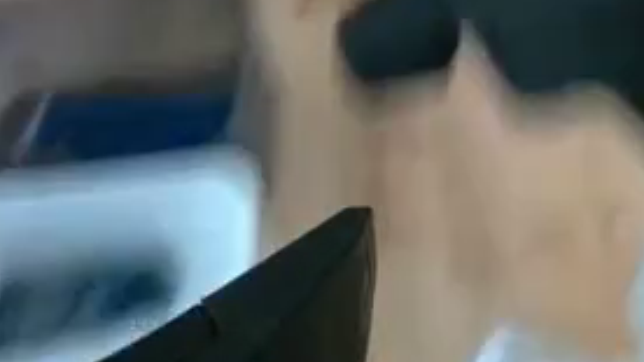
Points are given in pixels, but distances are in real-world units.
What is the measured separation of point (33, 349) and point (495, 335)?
23.8 centimetres

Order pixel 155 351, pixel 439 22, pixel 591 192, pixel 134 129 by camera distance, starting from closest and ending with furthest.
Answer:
pixel 155 351, pixel 439 22, pixel 591 192, pixel 134 129

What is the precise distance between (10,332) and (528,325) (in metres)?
0.267

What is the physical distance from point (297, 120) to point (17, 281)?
173mm

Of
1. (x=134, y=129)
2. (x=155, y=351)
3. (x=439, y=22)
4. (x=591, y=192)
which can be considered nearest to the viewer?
(x=155, y=351)

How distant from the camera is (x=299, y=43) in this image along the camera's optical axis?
501mm

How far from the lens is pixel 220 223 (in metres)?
0.426

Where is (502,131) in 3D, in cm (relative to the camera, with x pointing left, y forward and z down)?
(-10.6, 43.2, -2.8)

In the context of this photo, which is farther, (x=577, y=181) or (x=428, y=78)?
(x=577, y=181)

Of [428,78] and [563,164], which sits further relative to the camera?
[563,164]

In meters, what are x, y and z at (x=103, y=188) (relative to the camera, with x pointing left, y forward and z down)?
(0.103, 0.397, 0.002)

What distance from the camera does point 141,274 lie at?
0.422 meters

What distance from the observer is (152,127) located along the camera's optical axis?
0.484 meters

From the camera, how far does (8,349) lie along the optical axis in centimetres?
43.7

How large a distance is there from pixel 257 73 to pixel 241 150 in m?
0.057

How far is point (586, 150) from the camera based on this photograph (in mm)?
412

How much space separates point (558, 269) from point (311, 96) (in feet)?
0.616

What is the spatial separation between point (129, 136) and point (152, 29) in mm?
90

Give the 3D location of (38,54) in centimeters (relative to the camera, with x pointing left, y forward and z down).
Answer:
(18.4, 54.2, -8.6)

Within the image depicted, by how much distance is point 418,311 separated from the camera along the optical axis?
393mm

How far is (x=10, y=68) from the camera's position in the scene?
0.532 meters

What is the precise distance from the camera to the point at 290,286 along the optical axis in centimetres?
8.3

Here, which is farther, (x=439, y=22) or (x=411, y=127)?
(x=411, y=127)
